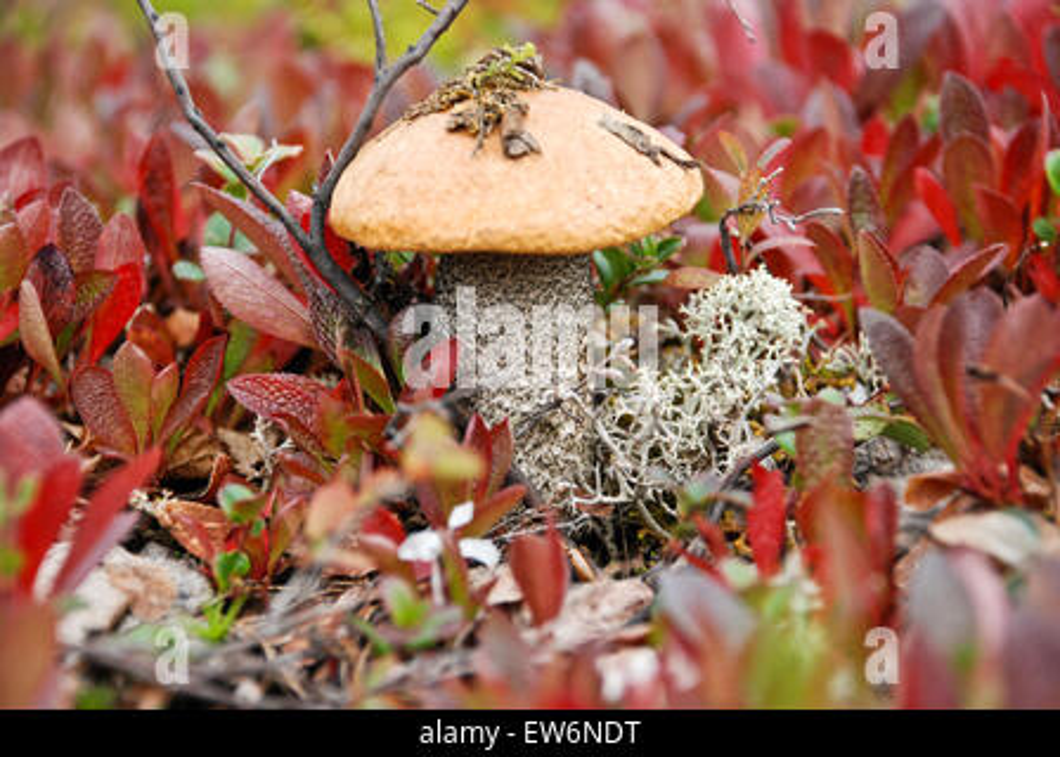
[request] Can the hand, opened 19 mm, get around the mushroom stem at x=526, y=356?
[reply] no
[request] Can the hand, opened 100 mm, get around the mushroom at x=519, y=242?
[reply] yes
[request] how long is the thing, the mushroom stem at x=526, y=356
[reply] close to 60 mm
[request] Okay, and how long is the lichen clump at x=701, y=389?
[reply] It measures roughly 67 mm.
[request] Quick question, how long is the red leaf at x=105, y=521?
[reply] around 32 mm
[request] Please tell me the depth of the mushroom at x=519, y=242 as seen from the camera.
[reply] 305 mm, roughly.
